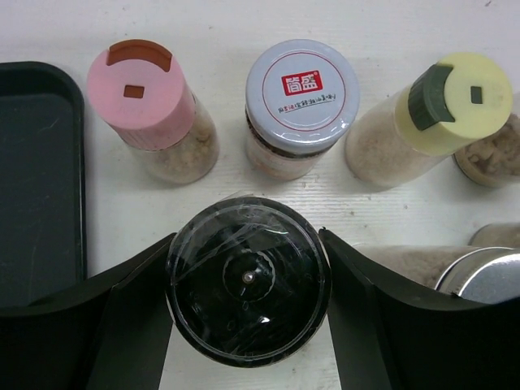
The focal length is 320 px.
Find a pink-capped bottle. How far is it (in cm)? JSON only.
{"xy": [140, 93], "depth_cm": 15.1}
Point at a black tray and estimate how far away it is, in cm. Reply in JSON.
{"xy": [42, 178], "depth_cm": 24.8}
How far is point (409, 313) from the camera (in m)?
0.06
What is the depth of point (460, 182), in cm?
26.5
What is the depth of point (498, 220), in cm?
26.3
